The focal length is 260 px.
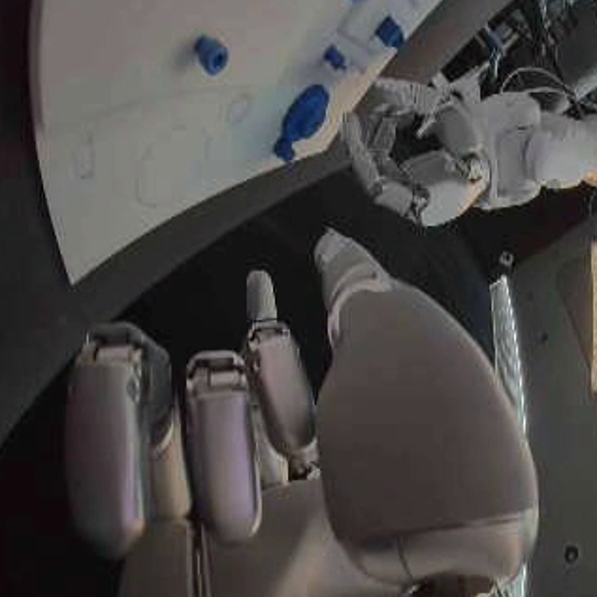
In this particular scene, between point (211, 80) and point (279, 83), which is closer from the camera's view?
point (211, 80)

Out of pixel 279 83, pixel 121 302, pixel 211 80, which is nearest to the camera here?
pixel 211 80

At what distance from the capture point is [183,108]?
13.8 cm

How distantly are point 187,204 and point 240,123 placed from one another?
0.076 meters

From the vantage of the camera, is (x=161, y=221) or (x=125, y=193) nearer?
(x=125, y=193)

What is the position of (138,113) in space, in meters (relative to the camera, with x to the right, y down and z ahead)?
(-0.090, -0.082, 0.114)

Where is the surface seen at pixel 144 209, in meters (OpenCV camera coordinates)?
(-0.120, -0.057, 0.176)

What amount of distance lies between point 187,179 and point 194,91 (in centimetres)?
7.3

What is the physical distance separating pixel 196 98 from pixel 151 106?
33mm

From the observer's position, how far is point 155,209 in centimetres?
18.9

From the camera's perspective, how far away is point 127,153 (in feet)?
0.417

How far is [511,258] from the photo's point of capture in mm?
2112

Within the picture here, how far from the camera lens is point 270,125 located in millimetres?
236

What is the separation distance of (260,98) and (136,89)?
4.69 inches

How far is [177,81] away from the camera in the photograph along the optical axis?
0.112 meters

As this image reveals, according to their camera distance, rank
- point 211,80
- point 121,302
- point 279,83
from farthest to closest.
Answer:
point 121,302
point 279,83
point 211,80

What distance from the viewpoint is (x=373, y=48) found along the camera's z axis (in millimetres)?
234

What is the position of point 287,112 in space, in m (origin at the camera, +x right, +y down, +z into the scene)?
(-0.015, -0.153, 0.237)

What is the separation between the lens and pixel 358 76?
0.907 ft

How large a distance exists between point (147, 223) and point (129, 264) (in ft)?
0.170

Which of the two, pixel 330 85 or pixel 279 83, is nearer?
pixel 279 83

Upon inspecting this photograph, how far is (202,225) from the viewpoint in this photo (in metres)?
0.300
